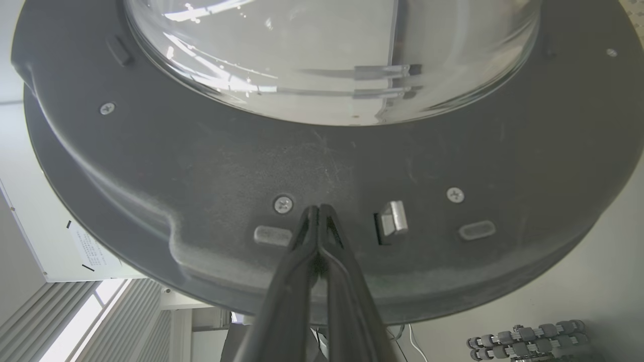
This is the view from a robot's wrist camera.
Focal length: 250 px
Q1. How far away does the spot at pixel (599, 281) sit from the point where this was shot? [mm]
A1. 391 mm

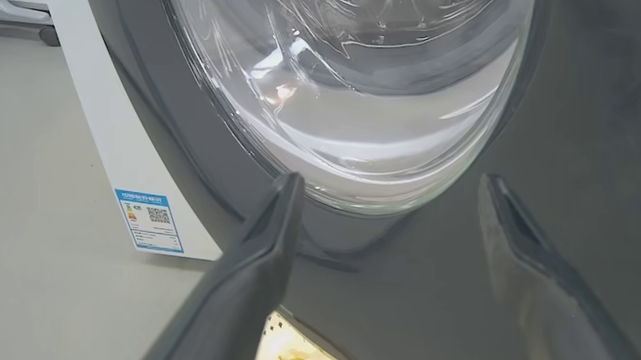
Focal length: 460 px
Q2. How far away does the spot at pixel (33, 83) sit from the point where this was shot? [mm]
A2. 983 mm

